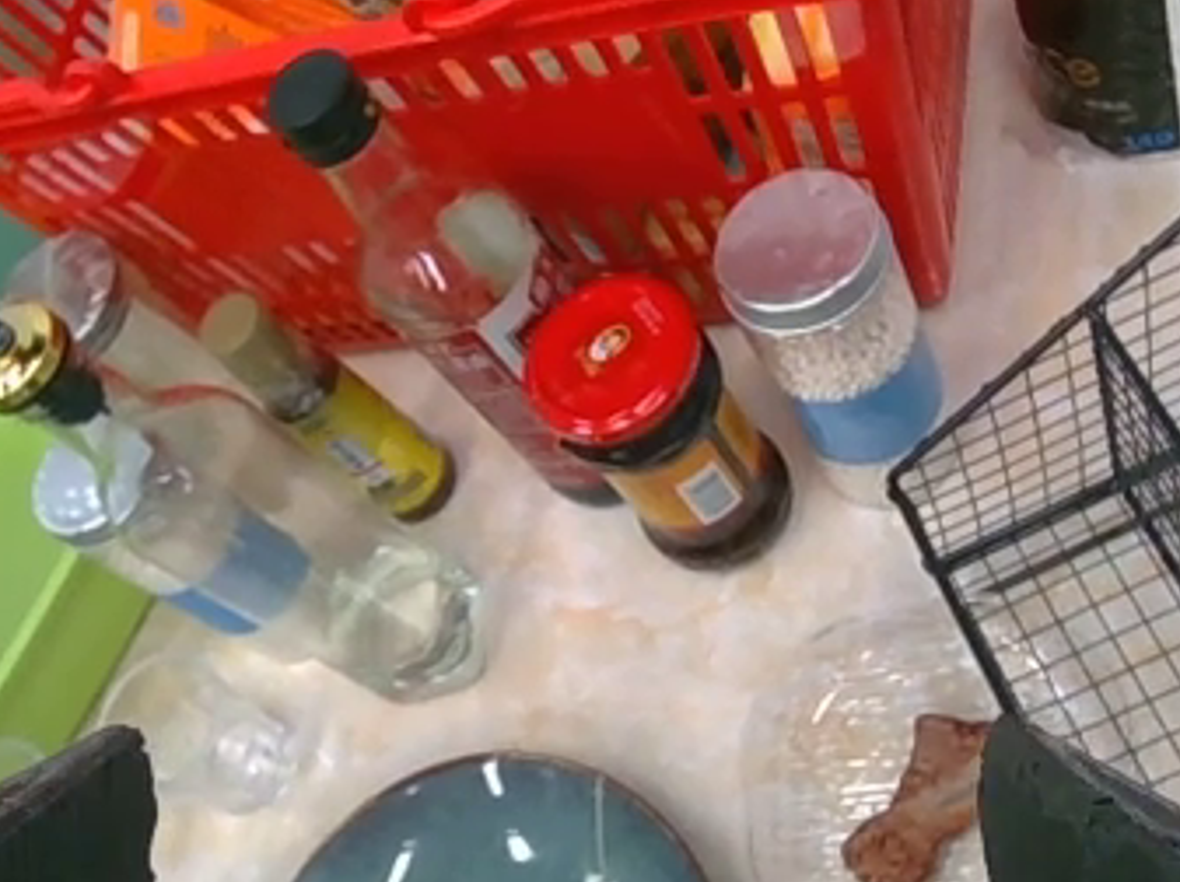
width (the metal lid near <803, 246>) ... 5.6 centimeters.
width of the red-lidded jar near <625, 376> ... 5.3 centimeters.
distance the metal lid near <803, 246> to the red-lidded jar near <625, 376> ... 7.5 centimeters.
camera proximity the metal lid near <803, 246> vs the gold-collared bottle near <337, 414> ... The metal lid.
